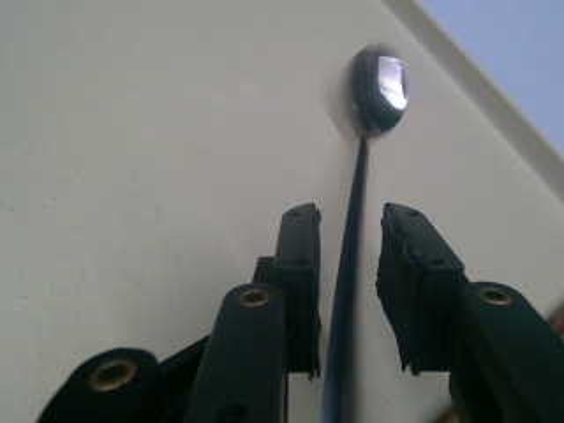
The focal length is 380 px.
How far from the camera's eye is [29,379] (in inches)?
4.23

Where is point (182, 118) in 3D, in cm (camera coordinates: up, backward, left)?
(3.8, -16.0, 4.0)

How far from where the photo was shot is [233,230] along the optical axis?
13.8 cm

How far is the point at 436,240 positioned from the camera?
3.16 inches

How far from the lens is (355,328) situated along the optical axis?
0.12 m

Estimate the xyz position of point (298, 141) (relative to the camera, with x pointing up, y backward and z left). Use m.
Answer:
(0.030, -0.164, -0.007)

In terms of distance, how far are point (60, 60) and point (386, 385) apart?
0.578 feet

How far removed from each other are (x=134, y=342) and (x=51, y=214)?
5.2 centimetres

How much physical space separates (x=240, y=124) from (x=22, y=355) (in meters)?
0.11

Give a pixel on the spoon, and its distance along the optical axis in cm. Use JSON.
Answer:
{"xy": [379, 83], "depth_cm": 17.1}

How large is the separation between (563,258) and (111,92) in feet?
0.66

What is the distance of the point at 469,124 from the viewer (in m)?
0.19

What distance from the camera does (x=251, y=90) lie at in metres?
0.17

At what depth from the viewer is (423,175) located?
16.6 centimetres

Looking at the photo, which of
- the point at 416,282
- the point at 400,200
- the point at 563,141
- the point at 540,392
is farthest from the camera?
the point at 563,141

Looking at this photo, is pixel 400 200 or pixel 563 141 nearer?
pixel 400 200

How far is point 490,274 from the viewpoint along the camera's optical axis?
0.15 m

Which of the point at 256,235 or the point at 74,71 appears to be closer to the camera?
the point at 256,235
